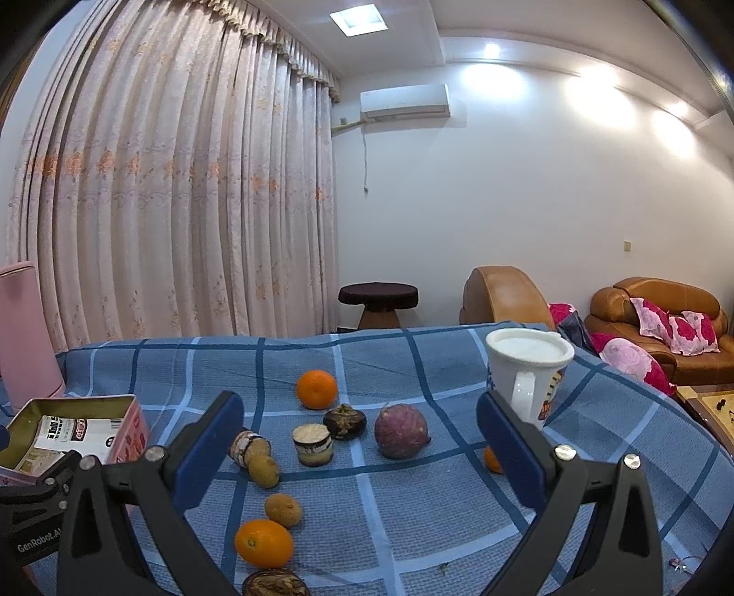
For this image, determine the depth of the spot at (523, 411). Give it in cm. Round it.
20 cm
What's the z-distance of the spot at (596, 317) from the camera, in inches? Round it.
69 in
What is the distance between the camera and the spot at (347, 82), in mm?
2179 mm
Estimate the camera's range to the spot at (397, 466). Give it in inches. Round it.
9 in
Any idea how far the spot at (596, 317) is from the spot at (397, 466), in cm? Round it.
249 cm
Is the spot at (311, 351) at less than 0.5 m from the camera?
yes
